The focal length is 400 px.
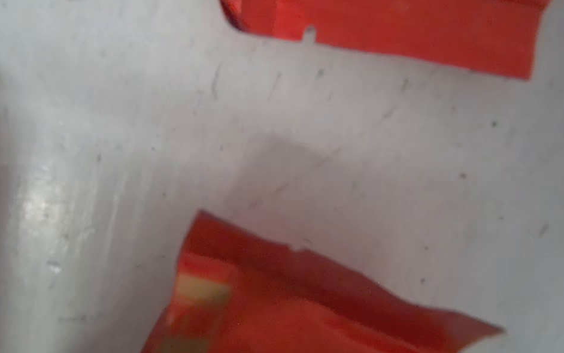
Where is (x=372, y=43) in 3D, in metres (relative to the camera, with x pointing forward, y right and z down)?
(0.072, 0.014, -0.021)

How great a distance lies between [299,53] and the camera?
0.075m

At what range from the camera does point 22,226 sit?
0.072 metres

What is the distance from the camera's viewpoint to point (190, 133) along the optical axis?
7.5cm

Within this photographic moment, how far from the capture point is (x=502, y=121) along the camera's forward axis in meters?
0.088

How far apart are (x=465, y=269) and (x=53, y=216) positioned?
0.087m

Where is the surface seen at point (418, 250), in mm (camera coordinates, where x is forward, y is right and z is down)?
(93, 27, 14)

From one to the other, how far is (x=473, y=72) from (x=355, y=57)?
22 millimetres

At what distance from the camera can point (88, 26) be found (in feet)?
0.211

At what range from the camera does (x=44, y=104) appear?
66 mm

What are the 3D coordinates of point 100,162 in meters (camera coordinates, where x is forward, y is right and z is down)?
(0.072, -0.035, -0.002)

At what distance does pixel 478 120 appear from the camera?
0.087m

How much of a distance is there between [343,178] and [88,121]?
0.166ft

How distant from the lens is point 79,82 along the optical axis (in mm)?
67

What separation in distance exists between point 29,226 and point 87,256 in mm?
13

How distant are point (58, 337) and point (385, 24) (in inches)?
3.43

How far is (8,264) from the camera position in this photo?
0.074m

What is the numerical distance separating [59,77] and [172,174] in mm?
27
